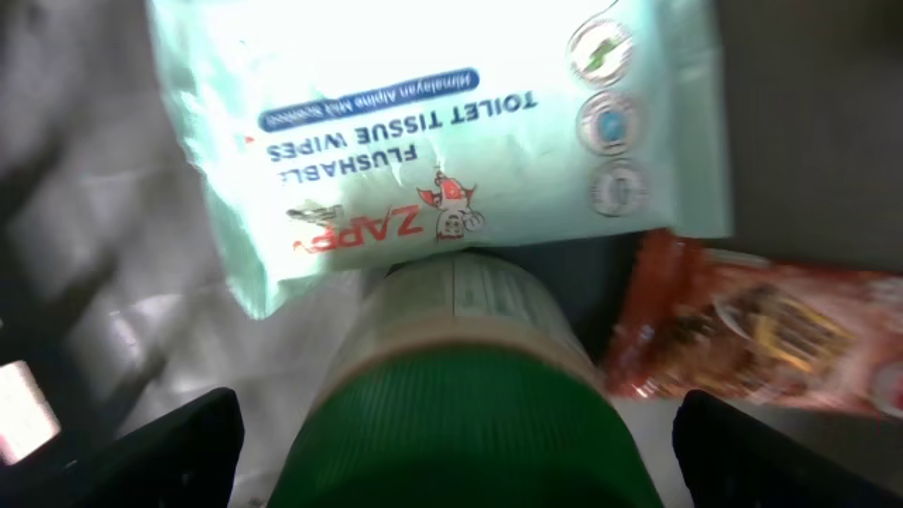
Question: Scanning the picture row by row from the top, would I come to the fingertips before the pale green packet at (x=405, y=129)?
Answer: no

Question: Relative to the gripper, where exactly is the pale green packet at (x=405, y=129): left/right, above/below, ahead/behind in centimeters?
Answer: 1 cm left / 5 cm up / 3 cm forward

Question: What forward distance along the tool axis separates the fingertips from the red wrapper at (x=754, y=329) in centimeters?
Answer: 3 cm

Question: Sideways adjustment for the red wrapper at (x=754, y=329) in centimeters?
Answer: 8 cm right

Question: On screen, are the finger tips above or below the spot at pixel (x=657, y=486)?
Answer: above

